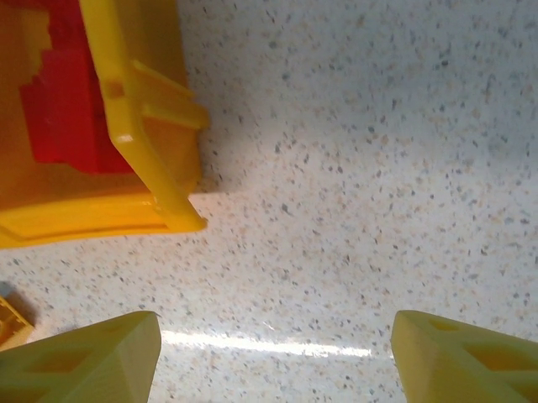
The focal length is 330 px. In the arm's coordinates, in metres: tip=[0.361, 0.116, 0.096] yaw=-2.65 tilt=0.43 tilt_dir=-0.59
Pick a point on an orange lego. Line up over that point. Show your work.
Orange lego: pixel (13, 323)
Where the gripper would land: (307, 255)
Offset right in the picture ≈ -0.194 m
Offset up in the picture ≈ -0.051 m
Picture right, in the arm's axes = (cos(yaw), sin(yaw)) = (cos(-2.65), sin(-2.65)) = (-0.882, -0.472)
Picture up, in the arm's axes = (-sin(yaw), cos(yaw)) = (0.472, -0.882)
Move = offset right × picture right + offset up × picture up = -0.194 × (-0.882, -0.472) + (-0.051) × (0.472, -0.882) = (0.147, 0.137) m
Target = tip + move = (0.361, 0.116) + (0.147, 0.137) = (0.508, 0.253) m
Distance to move = √(0.147² + 0.137²) = 0.201 m
Already lined up (within 0.02 m)? 0.201 ≥ 0.02, so no
